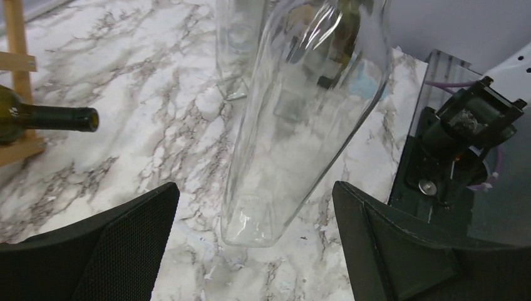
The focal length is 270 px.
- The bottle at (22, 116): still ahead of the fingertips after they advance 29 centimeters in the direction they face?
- No.
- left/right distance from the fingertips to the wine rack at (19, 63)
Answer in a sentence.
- Laterally, the wine rack at (19, 63) lies away from the gripper tips by 28.9 centimeters to the left.
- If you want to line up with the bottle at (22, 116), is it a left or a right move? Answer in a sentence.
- From the hand's current position, the bottle at (22, 116) is to the left.
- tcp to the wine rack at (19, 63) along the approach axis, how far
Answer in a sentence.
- Only counting the approach direction, the wine rack at (19, 63) is forward of the fingertip plane by 21.1 centimeters.
